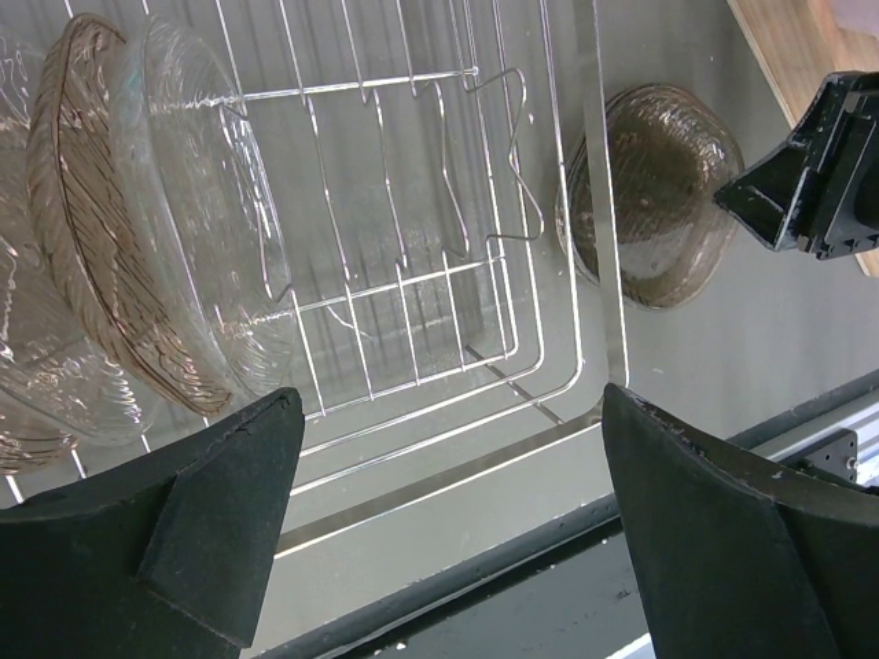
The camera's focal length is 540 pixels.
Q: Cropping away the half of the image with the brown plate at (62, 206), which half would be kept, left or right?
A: right
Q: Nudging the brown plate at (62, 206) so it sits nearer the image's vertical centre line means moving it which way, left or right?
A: right
